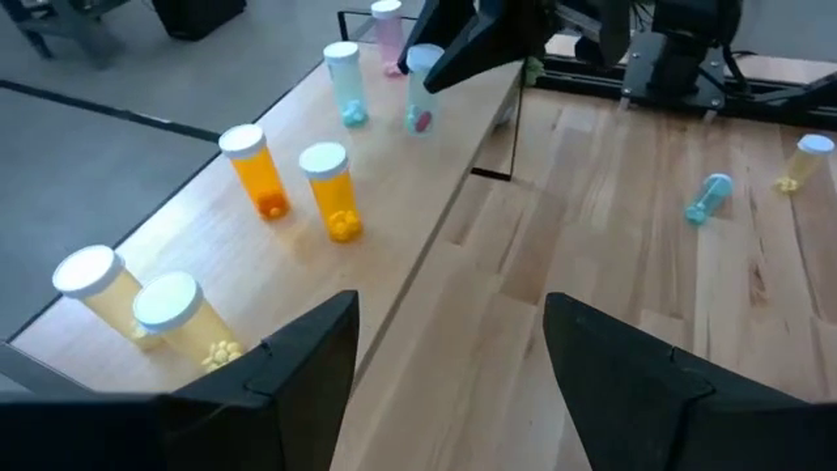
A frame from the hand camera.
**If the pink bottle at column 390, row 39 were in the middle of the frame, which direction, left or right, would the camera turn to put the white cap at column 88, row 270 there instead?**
left

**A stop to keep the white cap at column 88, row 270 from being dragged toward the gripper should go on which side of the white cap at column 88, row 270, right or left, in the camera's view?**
right

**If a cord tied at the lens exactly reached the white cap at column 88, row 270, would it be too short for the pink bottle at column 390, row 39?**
yes

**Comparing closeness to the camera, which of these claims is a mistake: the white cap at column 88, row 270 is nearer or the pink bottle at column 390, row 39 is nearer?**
the pink bottle is nearer

